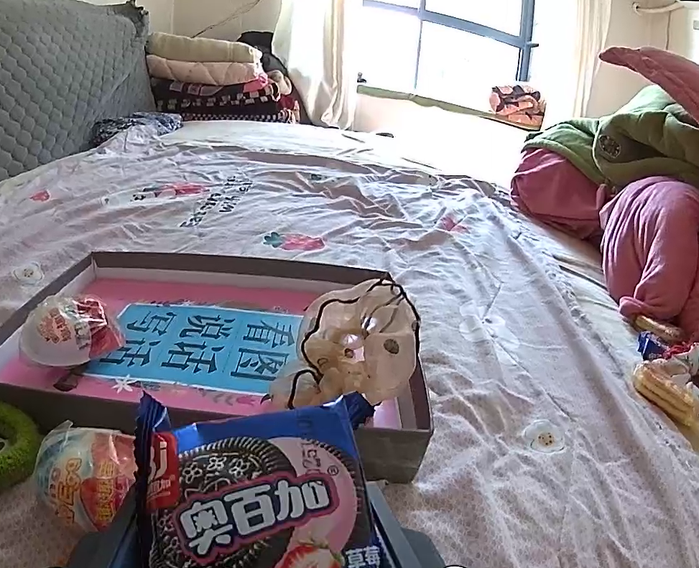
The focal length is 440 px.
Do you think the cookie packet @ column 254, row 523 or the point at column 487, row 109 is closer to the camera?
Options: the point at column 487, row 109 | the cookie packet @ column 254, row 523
the cookie packet @ column 254, row 523
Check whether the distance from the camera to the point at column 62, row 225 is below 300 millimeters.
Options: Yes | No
No
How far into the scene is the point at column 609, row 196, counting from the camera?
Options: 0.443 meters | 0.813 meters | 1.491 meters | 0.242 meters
0.813 meters
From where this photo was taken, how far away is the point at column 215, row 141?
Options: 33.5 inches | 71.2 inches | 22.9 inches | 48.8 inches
48.8 inches
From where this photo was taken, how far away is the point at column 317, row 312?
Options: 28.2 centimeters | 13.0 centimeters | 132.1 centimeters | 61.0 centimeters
28.2 centimeters
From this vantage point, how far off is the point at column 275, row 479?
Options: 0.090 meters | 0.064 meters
0.090 meters
